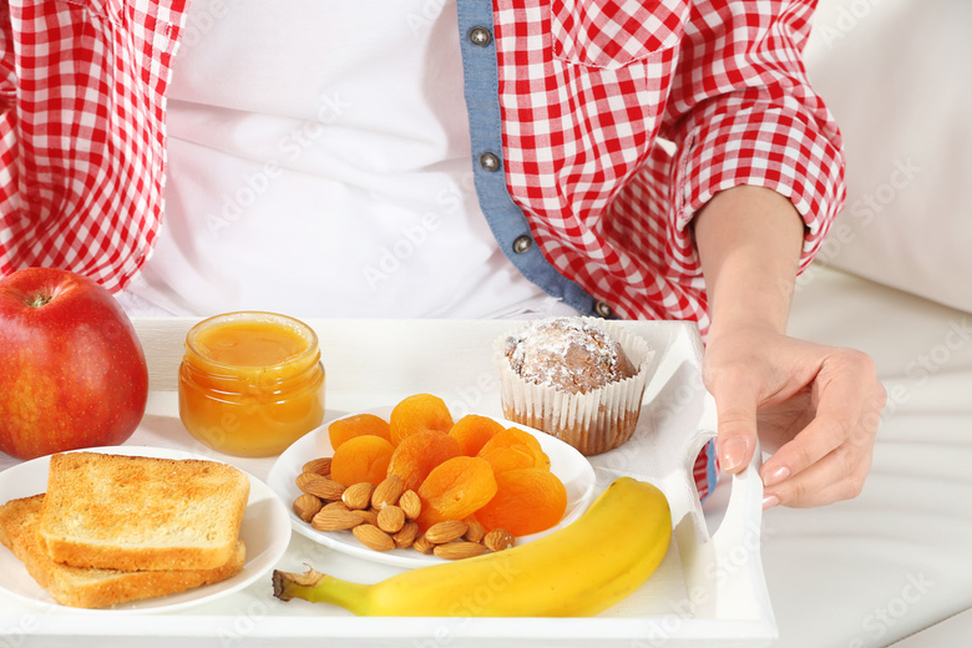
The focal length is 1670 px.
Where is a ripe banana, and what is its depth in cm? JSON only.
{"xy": [520, 570], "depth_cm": 69.1}
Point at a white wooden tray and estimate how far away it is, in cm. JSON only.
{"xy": [319, 634], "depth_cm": 66.2}
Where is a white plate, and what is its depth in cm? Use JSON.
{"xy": [34, 480], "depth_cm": 75.5}
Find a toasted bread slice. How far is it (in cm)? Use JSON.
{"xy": [91, 581], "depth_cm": 67.9}
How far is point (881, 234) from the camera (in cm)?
109.7
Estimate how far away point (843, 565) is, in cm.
87.1
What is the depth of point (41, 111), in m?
0.894
